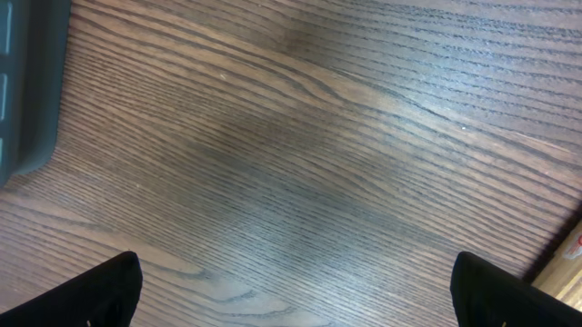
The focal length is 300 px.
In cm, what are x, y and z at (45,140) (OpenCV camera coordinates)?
(-16.7, -1.6, 19.9)

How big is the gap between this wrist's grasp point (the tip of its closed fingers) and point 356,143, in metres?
0.104

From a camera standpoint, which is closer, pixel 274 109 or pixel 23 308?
pixel 23 308

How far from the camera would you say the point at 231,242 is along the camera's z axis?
0.685 ft

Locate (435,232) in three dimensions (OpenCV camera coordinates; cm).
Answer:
(8.9, 4.3, 18.3)

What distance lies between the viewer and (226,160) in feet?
0.641

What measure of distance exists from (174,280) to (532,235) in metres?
0.243

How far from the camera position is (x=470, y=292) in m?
0.078

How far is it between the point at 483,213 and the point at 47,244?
0.322m

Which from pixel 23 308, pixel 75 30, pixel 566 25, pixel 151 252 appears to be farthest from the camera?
pixel 151 252

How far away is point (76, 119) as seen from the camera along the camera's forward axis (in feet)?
0.678

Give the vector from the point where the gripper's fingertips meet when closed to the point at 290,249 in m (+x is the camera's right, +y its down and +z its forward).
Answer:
(0.000, 0.025, 0.107)

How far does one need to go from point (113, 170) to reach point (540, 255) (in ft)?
0.935

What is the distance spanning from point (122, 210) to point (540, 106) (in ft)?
0.904

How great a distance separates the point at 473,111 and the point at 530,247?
91 mm

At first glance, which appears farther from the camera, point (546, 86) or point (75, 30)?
point (75, 30)

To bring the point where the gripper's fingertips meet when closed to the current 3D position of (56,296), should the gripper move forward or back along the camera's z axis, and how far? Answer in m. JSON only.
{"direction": "back", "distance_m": 0.031}

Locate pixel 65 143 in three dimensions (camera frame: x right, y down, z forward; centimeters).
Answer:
(-16.5, -1.5, 21.3)

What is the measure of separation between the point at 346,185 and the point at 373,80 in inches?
2.57

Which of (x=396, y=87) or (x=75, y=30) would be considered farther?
(x=75, y=30)

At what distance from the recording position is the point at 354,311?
0.205 meters

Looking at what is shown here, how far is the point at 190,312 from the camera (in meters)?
0.230

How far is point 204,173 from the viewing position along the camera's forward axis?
200mm

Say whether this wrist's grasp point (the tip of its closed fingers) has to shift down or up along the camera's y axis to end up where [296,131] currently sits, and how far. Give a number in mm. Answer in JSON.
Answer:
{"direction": "up", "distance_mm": 54}

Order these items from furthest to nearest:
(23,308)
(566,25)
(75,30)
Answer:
(75,30)
(566,25)
(23,308)

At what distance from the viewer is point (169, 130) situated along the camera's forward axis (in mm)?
197

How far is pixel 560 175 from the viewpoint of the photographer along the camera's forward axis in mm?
164
